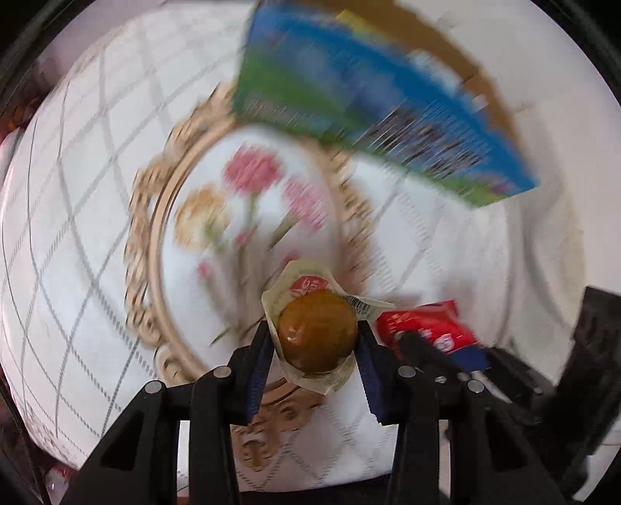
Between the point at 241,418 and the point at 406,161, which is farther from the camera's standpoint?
the point at 406,161

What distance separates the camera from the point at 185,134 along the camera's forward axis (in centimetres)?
16.5

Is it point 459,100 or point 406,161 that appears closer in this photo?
point 459,100

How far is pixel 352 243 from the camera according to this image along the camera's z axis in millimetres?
213

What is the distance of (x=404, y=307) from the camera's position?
0.752 ft

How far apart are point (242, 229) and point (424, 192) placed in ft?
0.668

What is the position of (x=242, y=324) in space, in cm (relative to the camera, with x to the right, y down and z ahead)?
(-5.4, 4.7, 17.7)

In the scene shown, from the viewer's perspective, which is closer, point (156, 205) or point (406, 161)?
point (156, 205)

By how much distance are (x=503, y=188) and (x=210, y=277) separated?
1.067 ft

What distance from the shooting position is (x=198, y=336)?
165mm

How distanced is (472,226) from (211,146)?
33.5 centimetres

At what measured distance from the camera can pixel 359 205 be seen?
0.714ft

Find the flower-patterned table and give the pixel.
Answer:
(78,218)

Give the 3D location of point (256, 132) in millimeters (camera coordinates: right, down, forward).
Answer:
(-49, -118, 187)

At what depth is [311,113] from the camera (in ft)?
0.511

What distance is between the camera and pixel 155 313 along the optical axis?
0.153 metres

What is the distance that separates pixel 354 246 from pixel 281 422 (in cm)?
18.1

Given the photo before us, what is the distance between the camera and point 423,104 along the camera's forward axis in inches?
4.97
